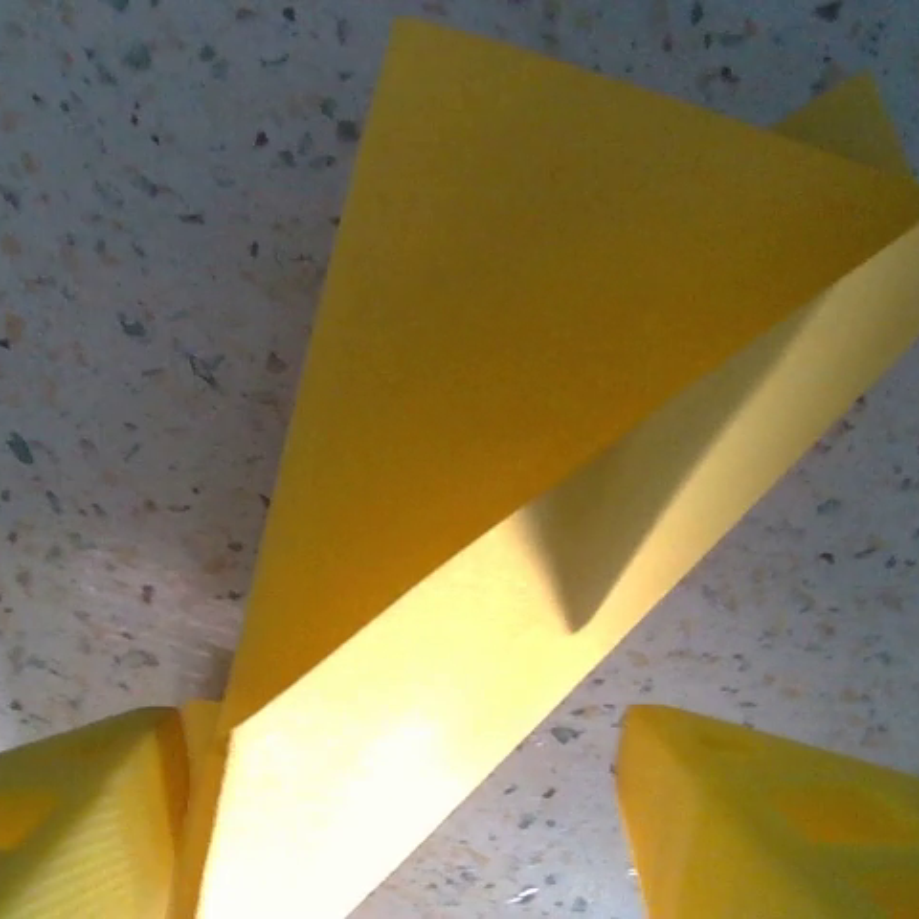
the paper at (607, 297) forward offset from the jaw tips along the gripper's pointing direction - 0.008 m.
Vertical direction from the gripper's centerline to the paper at (607, 297) in wrist view - Up.
L/R of the paper at (607, 297) w.r.t. gripper - Right.
